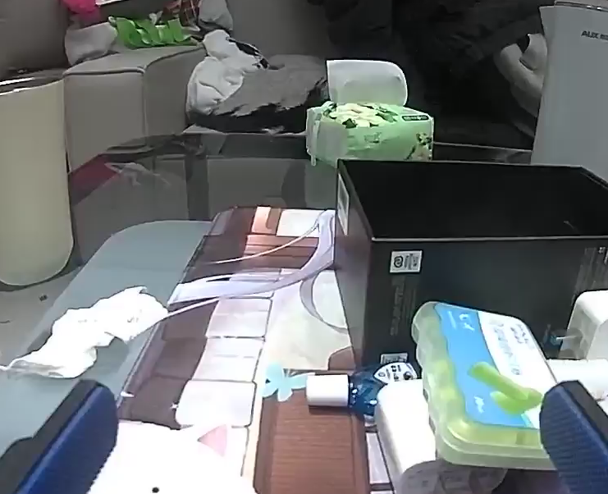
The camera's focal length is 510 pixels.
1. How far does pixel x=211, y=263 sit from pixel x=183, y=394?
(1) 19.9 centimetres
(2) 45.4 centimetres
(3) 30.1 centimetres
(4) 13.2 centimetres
(4)
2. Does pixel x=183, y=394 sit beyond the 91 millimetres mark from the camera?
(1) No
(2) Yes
(2)
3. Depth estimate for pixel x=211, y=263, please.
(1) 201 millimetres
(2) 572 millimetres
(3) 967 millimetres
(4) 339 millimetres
(4)
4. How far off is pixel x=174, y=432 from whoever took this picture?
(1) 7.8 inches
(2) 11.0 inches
(1)
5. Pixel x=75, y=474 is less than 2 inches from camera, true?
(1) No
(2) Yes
(1)
